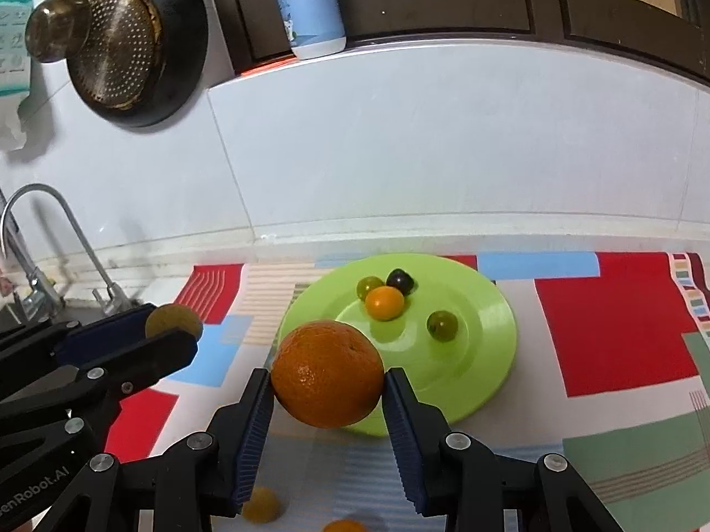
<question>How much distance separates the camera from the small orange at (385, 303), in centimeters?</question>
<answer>Roughly 31.4 centimeters.</answer>
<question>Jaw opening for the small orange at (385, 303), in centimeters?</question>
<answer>Roughly 3.8 centimeters.</answer>
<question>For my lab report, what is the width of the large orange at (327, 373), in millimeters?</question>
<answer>Roughly 38 millimeters.</answer>
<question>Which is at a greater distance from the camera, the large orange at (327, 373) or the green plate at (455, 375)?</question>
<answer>The green plate.</answer>
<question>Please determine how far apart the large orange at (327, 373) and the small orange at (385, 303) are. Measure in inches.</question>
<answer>Roughly 8.6 inches.</answer>
